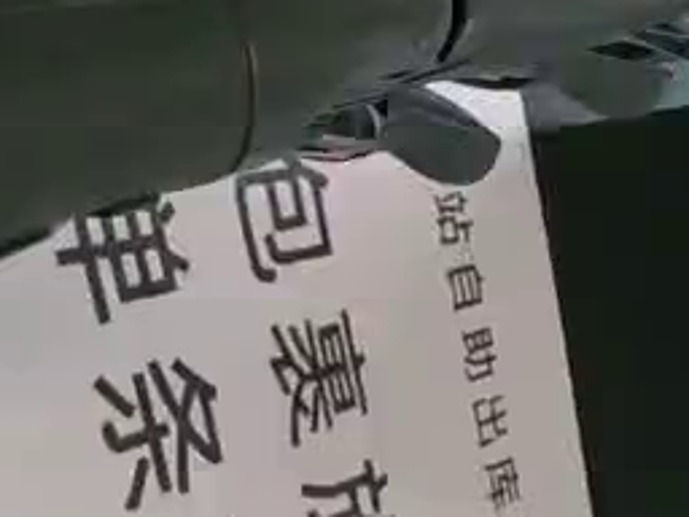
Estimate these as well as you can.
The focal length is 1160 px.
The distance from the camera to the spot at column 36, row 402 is 230 mm.
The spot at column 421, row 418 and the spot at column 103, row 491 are 98 mm apart.
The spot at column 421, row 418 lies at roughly 310 mm from the camera.
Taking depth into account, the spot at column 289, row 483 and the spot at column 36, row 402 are 66 mm apart.
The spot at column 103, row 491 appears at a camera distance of 237 mm.
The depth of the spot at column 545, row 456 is 352 mm.
